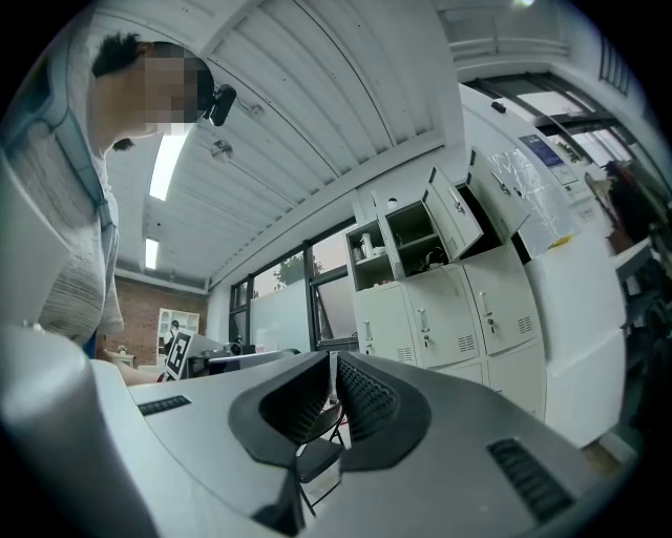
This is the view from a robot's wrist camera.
distance camera the surface at column 207, row 149
No need to be exact. Use a full sentence. Answer: The surface at column 207, row 149 lies at roughly 1.1 m from the camera.
Has the surface at column 356, row 202 got more than 1 m of space between it and the camera? Answer: Yes.
distance from the surface at column 274, row 317 to the surface at column 356, row 202? No need to be exact. Use a full sentence. Answer: The surface at column 274, row 317 and the surface at column 356, row 202 are 2.2 m apart.
what is distance of the surface at column 188, row 256 to the camera
No need to be exact. Use a full sentence. Answer: The z-distance from the camera to the surface at column 188, row 256 is 2.8 m.
How much is the distance from the surface at column 447, row 358 to the surface at column 278, row 282? No need to be exact. Use a full sentence. Answer: The real-world distance between the surface at column 447, row 358 and the surface at column 278, row 282 is approximately 2.7 m.
